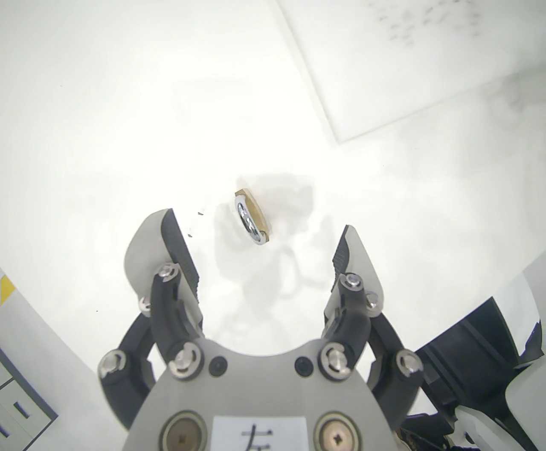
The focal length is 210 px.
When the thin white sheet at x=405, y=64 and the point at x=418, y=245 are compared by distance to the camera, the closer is the thin white sheet at x=405, y=64.
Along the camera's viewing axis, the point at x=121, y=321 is 0.212 m out.
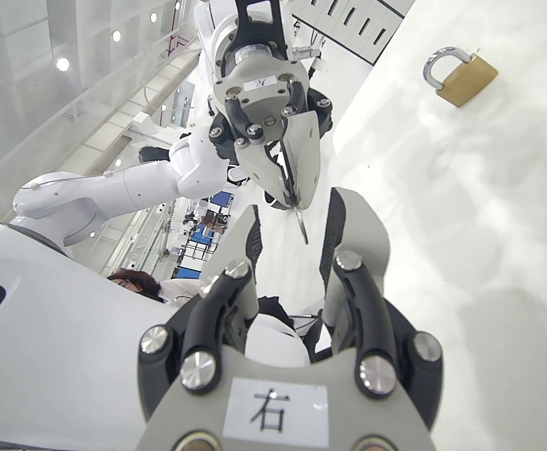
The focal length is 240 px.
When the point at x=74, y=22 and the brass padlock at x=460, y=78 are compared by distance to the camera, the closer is the brass padlock at x=460, y=78.
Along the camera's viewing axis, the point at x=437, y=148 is 0.248 m out.
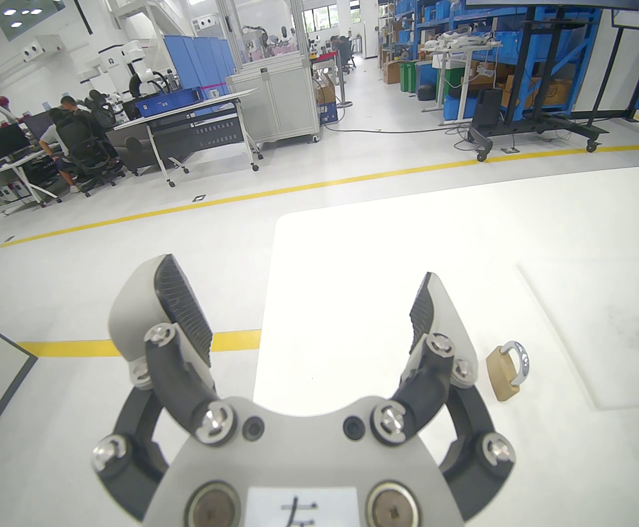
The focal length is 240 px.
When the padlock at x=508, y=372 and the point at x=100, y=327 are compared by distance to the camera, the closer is the padlock at x=508, y=372.
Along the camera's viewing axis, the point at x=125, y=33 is 4.532 m out.
